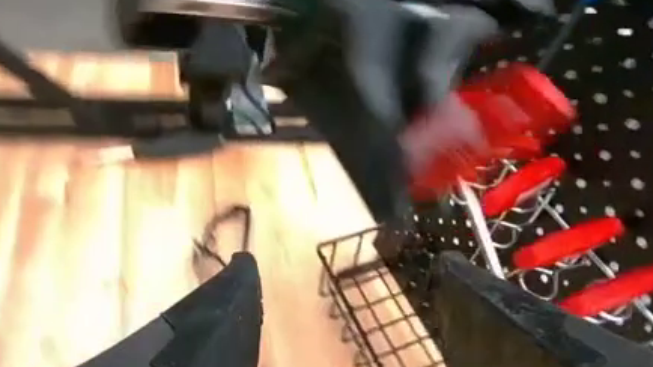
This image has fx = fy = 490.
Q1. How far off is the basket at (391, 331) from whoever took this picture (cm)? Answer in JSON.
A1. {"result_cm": 52.1}

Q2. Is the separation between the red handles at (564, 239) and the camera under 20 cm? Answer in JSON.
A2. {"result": false}

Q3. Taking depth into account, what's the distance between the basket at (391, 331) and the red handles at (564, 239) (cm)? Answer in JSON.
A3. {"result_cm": 27.5}

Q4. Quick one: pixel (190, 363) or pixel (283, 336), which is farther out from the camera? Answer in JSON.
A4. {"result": "pixel (283, 336)"}

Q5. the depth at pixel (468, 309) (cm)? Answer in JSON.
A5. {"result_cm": 8.5}

